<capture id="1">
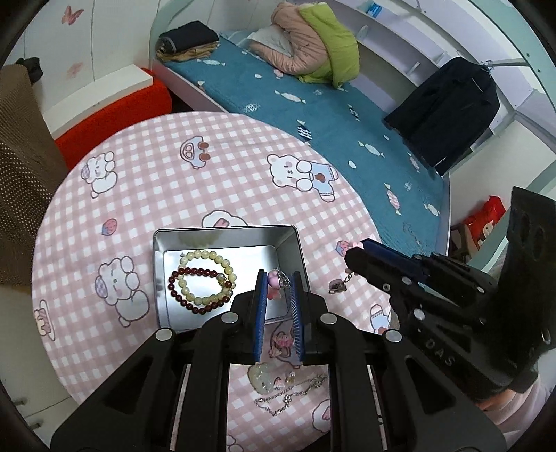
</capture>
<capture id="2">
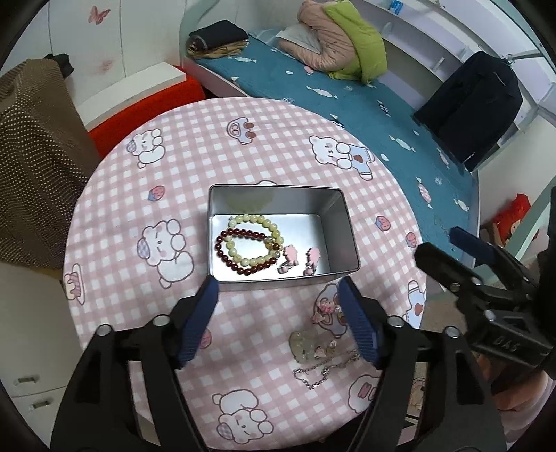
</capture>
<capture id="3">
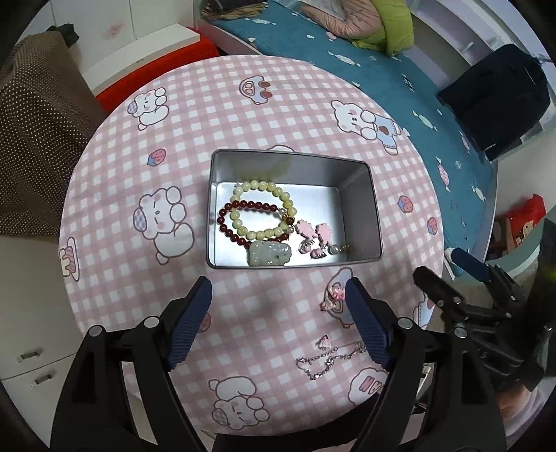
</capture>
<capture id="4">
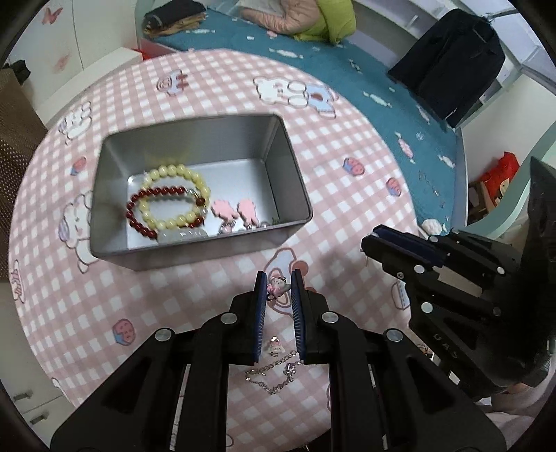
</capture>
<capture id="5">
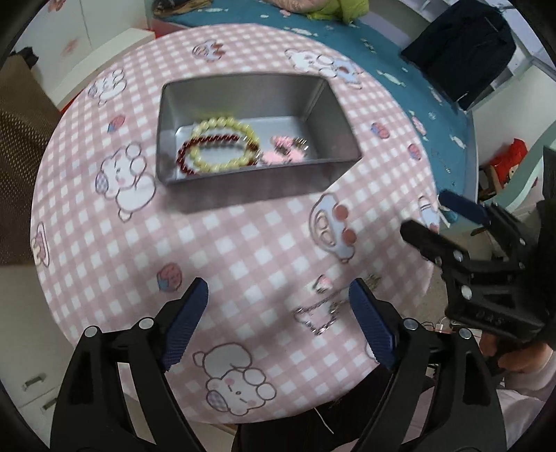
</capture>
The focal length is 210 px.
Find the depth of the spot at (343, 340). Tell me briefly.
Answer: The camera is 17.7 cm from the spot at (343, 340).
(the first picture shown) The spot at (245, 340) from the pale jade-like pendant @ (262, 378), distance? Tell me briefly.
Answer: I'd say 19.0 cm.
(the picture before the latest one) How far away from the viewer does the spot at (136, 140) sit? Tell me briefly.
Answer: It's about 13.1 cm away.
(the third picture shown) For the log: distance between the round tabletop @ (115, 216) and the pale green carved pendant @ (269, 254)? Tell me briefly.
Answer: Close to 18.1 cm.
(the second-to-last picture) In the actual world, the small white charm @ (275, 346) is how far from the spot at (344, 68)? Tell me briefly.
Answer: About 123.4 cm, straight-line.
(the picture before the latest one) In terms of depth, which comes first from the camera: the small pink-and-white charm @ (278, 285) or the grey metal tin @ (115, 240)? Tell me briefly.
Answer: The grey metal tin is nearer the lens.
